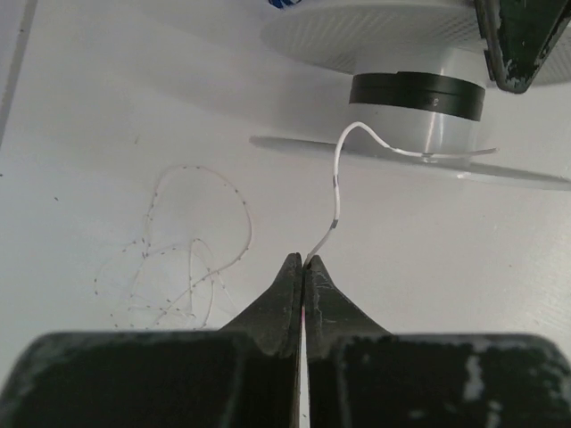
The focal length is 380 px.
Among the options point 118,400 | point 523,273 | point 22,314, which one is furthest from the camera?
point 22,314

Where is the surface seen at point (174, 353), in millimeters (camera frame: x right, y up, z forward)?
(-9, -12, 33)

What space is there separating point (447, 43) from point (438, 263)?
22.1 cm

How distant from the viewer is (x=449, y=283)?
0.336 meters

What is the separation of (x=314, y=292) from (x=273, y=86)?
0.307 metres

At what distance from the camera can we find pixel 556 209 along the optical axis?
30.5 centimetres

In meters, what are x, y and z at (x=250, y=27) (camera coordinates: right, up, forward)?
(-0.033, 0.181, 0.373)

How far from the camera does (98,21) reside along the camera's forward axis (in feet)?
1.400

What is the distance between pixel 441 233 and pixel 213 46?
285 millimetres

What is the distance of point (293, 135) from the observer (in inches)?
14.56

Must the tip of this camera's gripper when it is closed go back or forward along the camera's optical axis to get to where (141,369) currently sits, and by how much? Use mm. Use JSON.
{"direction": "back", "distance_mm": 117}

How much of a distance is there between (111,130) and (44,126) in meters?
0.094

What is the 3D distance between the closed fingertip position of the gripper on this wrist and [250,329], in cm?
7.3

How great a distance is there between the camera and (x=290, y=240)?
0.380 metres

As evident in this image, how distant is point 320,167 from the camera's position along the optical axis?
1.192 ft

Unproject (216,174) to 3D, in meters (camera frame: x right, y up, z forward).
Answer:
(-0.070, 0.041, 0.398)

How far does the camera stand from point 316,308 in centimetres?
9.0

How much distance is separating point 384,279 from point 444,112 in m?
0.217

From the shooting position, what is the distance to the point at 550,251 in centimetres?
30.9

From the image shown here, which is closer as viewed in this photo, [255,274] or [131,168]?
[255,274]

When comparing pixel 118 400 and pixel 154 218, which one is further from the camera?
pixel 154 218

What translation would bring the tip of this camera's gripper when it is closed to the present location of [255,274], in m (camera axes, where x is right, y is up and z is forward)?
(-0.037, -0.043, 0.245)

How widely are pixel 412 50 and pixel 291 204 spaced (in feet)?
0.723

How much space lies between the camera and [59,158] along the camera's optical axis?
1.505 feet

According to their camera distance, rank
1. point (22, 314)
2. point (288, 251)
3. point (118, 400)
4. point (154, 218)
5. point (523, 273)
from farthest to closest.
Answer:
point (22, 314) > point (154, 218) > point (288, 251) > point (523, 273) > point (118, 400)

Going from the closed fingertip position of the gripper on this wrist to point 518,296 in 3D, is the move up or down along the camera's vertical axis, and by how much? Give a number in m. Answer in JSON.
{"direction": "down", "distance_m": 0.054}

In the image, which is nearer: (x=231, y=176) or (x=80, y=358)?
(x=80, y=358)
